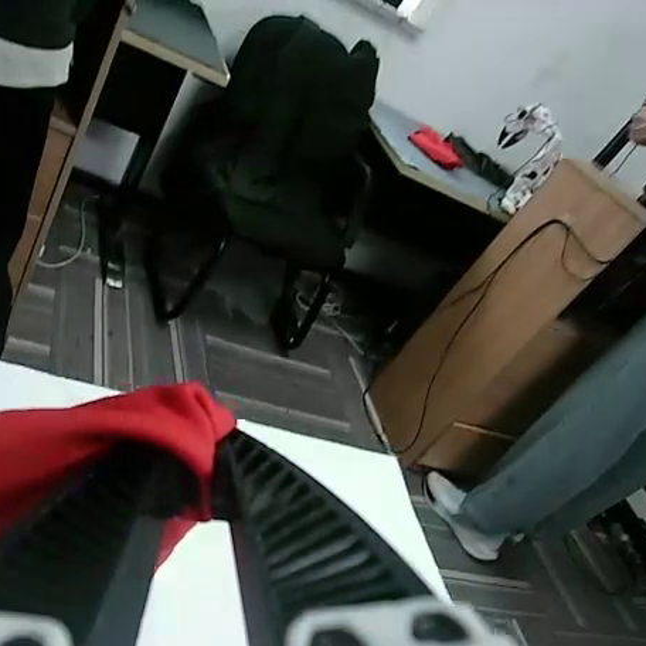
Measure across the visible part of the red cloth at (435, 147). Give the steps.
Real span ≈ 17.6 cm
Endpoints: (417, 131), (458, 168)
Span in the image = √((458 − 417)² + (168 − 131)²) = 55 px
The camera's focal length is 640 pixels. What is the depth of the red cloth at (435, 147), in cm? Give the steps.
Distance = focal length × real span ÷ span in the image = 640 × 17.6 ÷ 55 = 204.8 cm
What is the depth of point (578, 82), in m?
2.213
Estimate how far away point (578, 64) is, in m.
2.176
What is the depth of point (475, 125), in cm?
227.4
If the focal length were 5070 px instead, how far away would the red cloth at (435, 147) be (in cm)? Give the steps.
Distance = focal length × real span ÷ span in the image = 5070 × 17.6 ÷ 55 = 1622.4 cm
